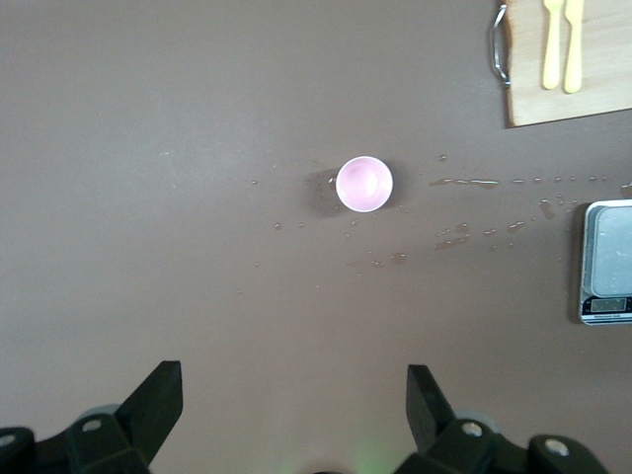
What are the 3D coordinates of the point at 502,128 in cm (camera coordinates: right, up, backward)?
(28.4, 17.4, -59.0)

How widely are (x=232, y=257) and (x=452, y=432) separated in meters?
0.564

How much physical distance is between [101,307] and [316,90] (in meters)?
0.517

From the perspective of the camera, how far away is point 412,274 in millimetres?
637

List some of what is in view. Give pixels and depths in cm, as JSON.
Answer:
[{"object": "pink cup", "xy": [364, 184], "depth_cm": 59.5}]

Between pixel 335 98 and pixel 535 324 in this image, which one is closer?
pixel 335 98

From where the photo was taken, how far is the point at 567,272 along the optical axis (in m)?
0.628

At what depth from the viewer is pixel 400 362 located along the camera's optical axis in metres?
0.666

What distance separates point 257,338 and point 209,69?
444 mm

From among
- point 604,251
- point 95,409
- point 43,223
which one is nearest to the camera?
point 604,251

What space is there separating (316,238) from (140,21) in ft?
1.403

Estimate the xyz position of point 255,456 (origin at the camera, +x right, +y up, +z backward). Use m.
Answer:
(-0.119, -0.401, -0.708)

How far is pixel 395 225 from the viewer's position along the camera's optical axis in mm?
623

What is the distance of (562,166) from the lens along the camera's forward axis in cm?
59.8

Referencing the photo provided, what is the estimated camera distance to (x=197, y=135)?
0.604 m

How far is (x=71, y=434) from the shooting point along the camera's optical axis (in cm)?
10.4

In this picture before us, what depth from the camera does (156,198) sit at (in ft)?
2.050

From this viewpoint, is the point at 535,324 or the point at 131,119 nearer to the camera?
the point at 131,119
